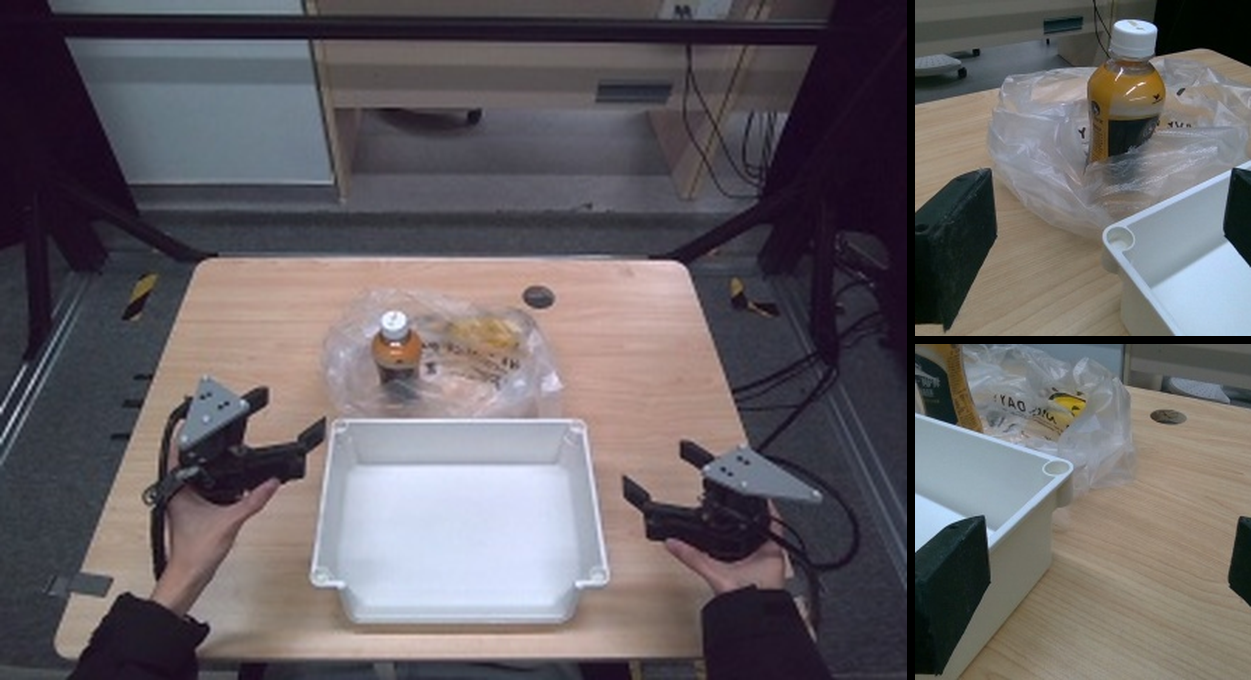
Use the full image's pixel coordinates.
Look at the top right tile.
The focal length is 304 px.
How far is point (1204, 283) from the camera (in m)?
0.24
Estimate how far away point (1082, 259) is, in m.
0.25
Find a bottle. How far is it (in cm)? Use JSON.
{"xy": [1128, 105], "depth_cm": 20.9}
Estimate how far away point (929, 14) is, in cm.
118.6
